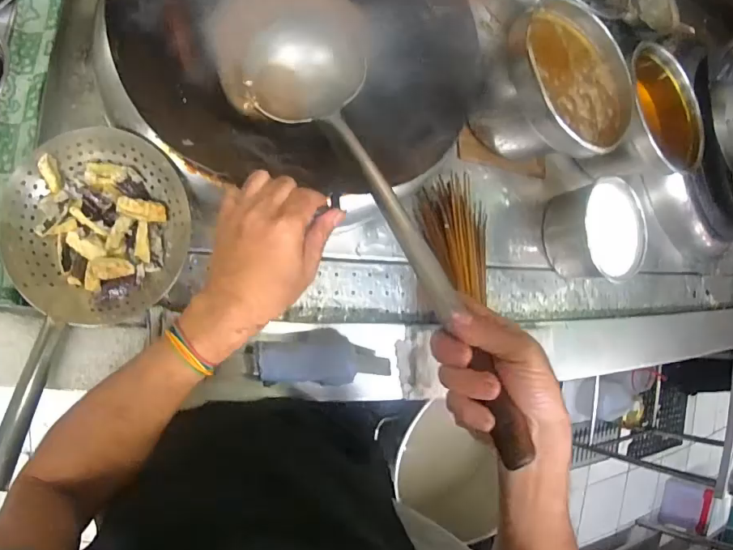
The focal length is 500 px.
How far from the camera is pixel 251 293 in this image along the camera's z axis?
1.230 ft

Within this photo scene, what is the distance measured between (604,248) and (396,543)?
59.6cm

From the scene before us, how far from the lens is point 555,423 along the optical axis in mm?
352

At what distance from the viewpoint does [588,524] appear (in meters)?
1.77

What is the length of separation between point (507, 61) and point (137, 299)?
0.56m

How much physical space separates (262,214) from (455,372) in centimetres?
19.0

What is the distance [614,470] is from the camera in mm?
1794

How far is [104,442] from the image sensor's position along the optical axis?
34.4 centimetres

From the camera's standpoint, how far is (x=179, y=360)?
37.2 cm

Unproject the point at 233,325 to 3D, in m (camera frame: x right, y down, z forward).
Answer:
(-0.102, 0.040, 0.375)

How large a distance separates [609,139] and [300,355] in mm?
537

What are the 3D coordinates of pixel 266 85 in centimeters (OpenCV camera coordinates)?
(-11.2, -22.1, 54.6)

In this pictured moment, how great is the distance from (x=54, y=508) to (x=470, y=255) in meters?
0.59

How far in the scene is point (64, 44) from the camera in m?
0.55

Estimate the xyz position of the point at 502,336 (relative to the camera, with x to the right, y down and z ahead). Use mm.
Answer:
(101, 45, 358)

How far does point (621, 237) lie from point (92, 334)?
0.79 m

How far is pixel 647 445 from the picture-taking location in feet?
6.09

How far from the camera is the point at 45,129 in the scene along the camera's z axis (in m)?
0.55
